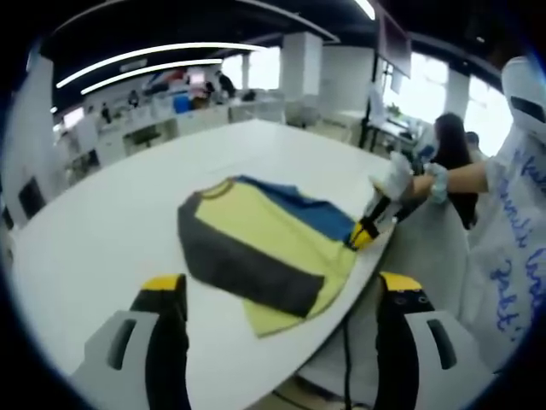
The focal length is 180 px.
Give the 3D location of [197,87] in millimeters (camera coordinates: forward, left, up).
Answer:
(4113, 2384, 3256)

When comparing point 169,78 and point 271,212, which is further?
point 169,78

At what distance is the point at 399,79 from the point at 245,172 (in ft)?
5.78

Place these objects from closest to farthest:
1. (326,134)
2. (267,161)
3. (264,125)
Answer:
(267,161), (264,125), (326,134)

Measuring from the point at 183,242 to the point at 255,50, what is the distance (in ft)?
21.66

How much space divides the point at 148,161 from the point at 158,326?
2.960ft

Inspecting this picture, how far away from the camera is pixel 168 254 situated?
1.034ft

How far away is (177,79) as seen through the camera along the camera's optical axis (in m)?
4.56

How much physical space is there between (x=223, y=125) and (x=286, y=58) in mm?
2951

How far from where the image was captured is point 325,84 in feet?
14.23

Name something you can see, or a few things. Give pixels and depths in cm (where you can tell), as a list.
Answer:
- white table (102, 239)
- garment (264, 248): 35.1 cm

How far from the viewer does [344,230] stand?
1.304ft

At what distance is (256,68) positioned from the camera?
4.88m

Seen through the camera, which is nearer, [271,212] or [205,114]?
[271,212]

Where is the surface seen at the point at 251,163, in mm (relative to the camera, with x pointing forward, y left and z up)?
(669, 108, 139)

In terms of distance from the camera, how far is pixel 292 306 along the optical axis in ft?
0.82

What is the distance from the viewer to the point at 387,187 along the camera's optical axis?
0.903 ft

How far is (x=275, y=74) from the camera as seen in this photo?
15.083 feet
